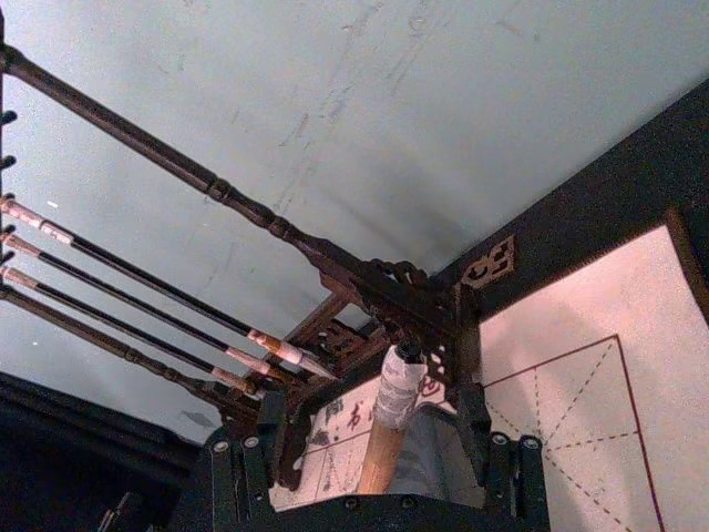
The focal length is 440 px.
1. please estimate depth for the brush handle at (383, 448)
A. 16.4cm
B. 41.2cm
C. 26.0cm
A
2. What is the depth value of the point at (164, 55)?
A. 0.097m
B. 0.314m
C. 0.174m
B
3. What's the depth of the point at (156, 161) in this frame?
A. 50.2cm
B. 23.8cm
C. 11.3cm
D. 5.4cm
B
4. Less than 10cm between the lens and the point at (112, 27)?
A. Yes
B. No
B
